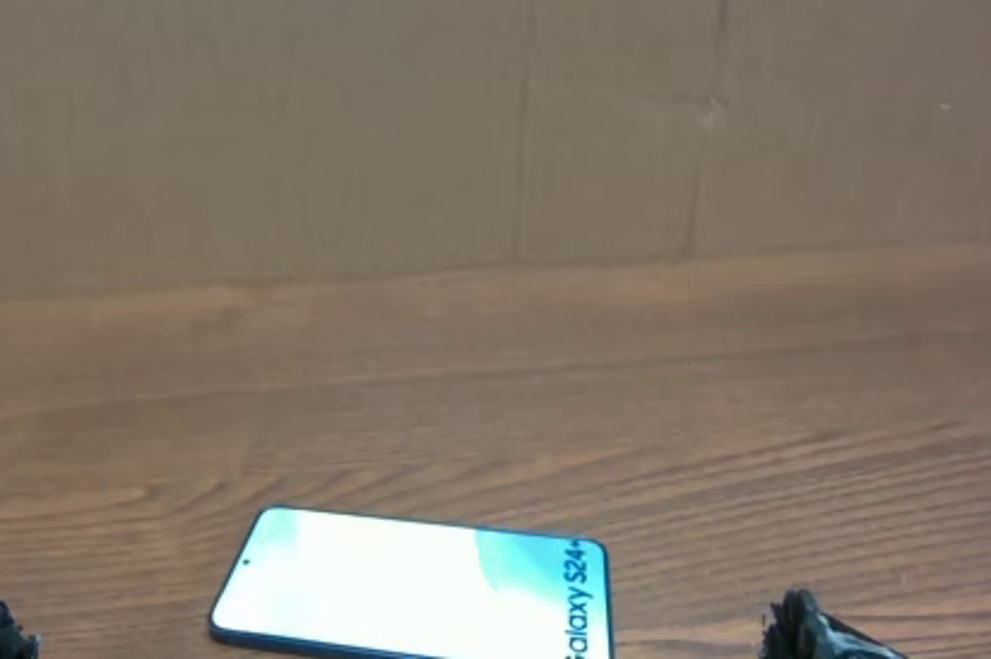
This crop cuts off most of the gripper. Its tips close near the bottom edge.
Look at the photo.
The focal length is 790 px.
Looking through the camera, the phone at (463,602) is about 309mm away.
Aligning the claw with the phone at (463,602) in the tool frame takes 24mm to the right and 147mm down.
